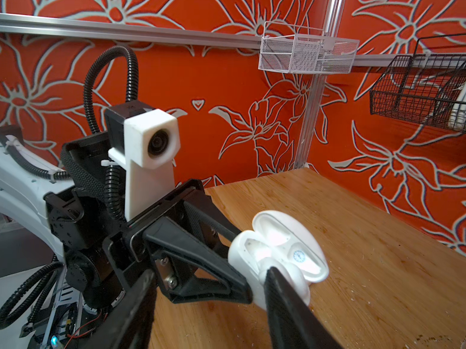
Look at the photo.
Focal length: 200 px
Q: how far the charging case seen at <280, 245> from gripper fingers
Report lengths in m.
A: ~0.051m.
